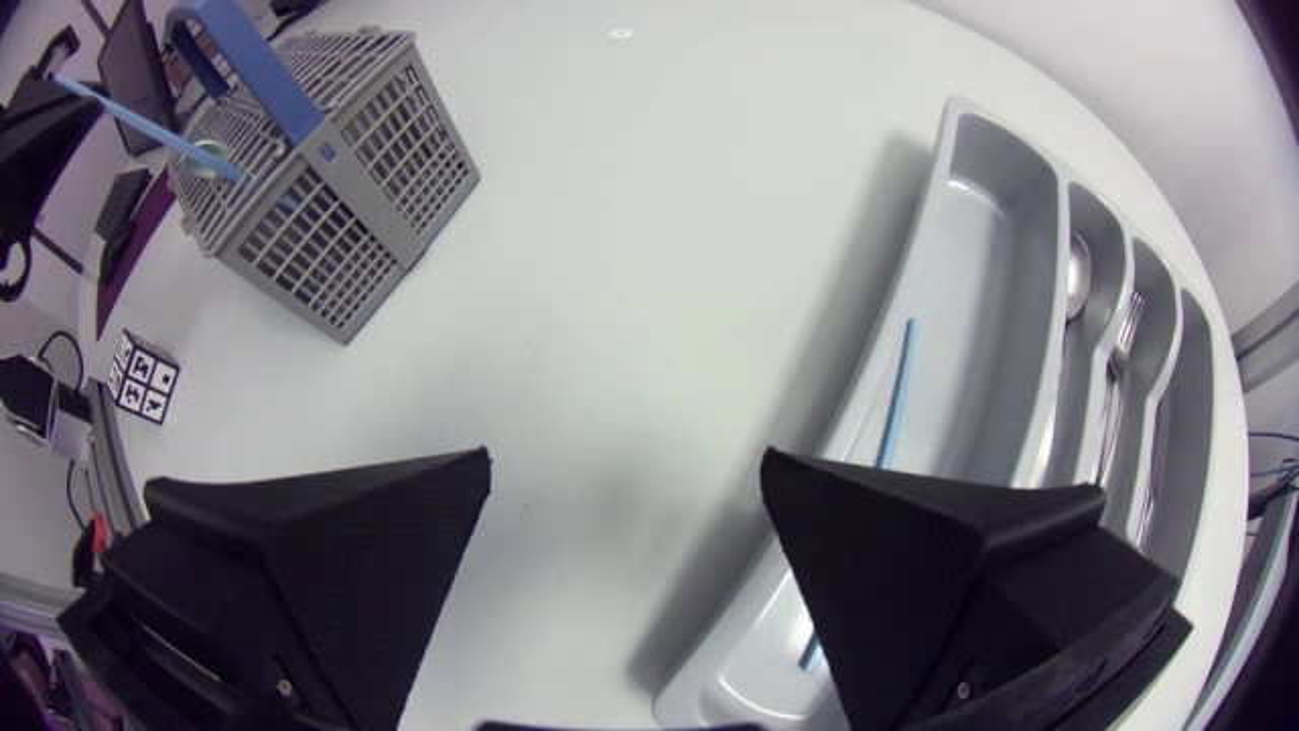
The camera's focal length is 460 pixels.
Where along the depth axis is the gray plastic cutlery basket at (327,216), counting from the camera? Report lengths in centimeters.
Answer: 18.7 centimetres
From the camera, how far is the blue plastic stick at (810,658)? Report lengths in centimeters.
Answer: 15.6 centimetres
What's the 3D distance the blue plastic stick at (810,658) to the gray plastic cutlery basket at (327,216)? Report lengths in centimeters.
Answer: 30.6 centimetres
